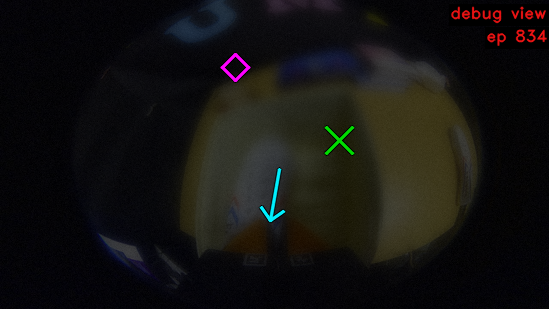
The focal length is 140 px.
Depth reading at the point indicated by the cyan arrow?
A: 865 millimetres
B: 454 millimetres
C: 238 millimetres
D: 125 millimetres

D

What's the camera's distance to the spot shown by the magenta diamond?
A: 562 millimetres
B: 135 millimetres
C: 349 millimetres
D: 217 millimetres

A

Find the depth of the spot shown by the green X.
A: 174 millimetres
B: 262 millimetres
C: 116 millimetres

B

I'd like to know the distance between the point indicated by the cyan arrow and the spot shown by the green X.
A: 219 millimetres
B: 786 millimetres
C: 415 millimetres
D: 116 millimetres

A

